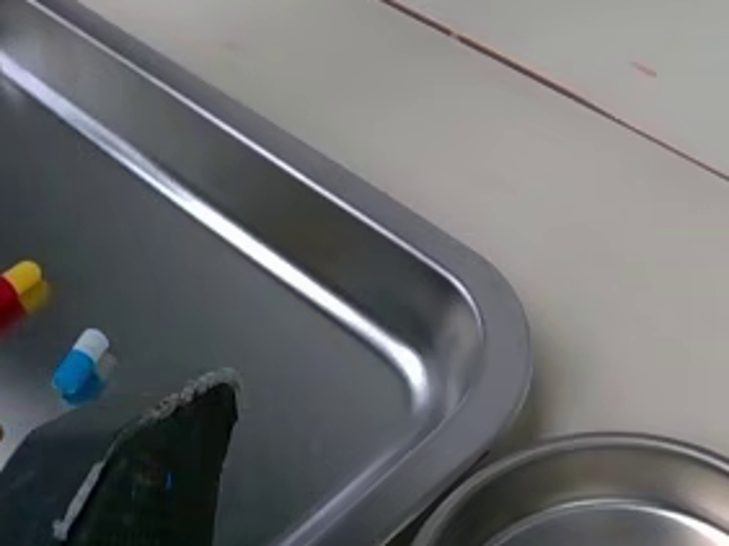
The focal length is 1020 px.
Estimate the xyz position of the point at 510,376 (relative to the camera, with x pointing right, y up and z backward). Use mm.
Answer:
(35, -24, -235)

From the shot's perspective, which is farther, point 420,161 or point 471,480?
point 420,161

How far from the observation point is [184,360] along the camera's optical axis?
0.916 feet

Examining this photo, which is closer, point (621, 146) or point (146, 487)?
point (146, 487)

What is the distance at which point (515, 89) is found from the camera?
0.352m

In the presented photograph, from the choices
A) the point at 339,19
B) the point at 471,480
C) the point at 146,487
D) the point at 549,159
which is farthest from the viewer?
the point at 339,19

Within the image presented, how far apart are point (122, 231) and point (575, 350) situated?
14.5cm

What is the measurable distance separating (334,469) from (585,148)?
0.142 m

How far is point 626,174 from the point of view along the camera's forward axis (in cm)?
31.5

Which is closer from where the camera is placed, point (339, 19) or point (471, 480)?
point (471, 480)

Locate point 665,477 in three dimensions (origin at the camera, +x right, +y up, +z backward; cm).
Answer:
(6.8, -4.6, -21.8)

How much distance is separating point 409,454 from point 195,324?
90 millimetres

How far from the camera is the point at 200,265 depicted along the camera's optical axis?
306 mm

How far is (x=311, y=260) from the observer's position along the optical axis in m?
0.295

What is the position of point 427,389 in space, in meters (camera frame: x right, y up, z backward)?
(0.017, -0.030, -0.259)

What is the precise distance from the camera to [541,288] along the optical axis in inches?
11.10

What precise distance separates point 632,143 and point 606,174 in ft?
0.061

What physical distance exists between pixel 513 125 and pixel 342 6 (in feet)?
0.326

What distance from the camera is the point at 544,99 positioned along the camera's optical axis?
1.137 feet

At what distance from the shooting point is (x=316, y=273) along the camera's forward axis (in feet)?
0.965

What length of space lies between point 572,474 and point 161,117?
18.7 cm

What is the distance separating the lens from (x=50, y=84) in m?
0.374

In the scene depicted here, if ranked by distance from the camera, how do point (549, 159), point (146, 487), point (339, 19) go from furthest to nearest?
point (339, 19) → point (549, 159) → point (146, 487)
